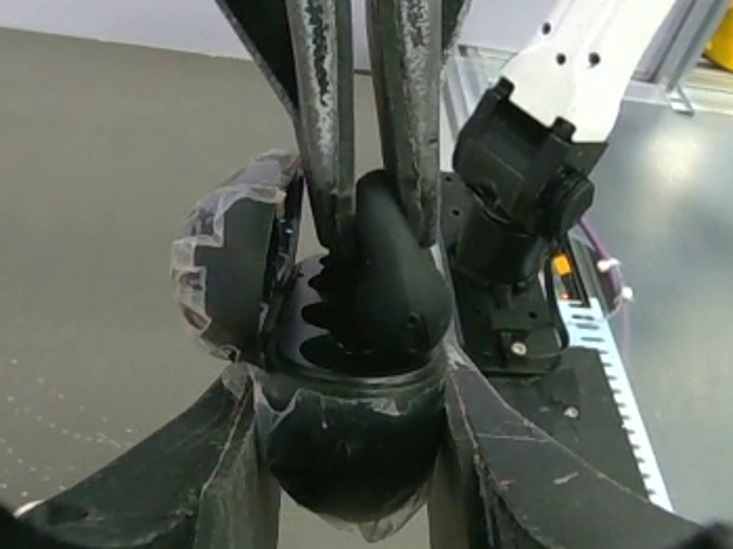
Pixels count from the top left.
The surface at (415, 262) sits 10.3 centimetres from the camera.
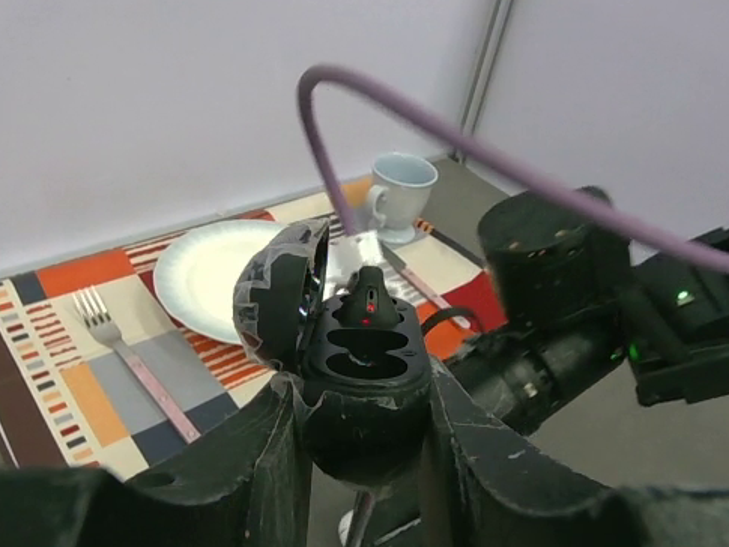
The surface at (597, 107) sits 87.3 centimetres from the camera.
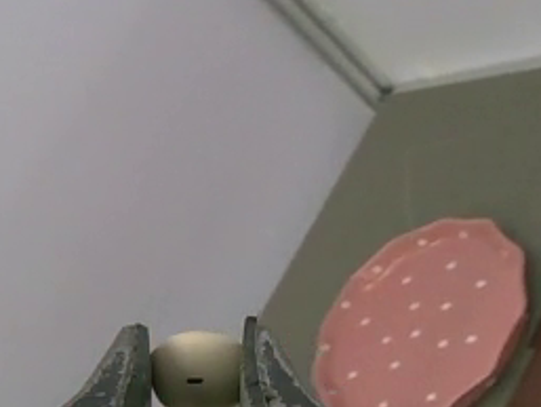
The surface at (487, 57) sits 86.4 centimetres from the camera.
